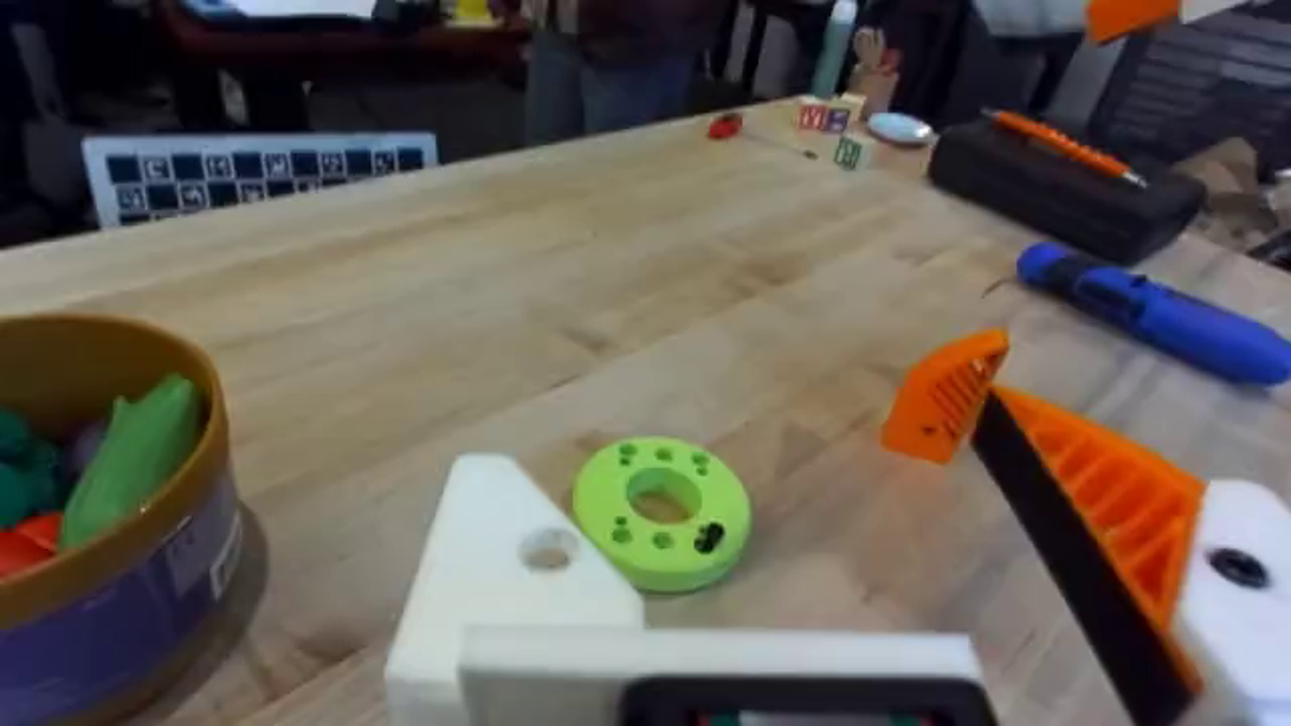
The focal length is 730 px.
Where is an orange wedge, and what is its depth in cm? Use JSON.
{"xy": [945, 396], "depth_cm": 41.8}
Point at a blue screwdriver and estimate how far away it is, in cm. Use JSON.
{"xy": [1150, 313], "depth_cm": 58.6}
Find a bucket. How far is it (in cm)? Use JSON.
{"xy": [140, 593], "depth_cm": 23.7}
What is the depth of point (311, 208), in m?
0.59
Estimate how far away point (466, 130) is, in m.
3.11
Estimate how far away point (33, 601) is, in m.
0.21
